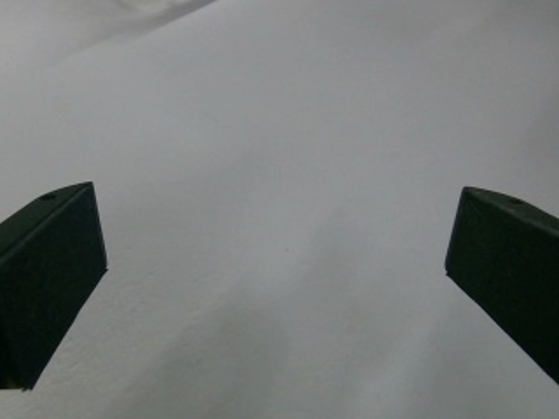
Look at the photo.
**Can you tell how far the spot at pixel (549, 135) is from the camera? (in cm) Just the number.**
21.1

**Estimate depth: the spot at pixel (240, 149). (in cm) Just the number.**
19.2

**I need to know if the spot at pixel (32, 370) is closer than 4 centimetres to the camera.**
no

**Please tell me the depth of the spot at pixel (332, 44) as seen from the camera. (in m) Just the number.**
0.250

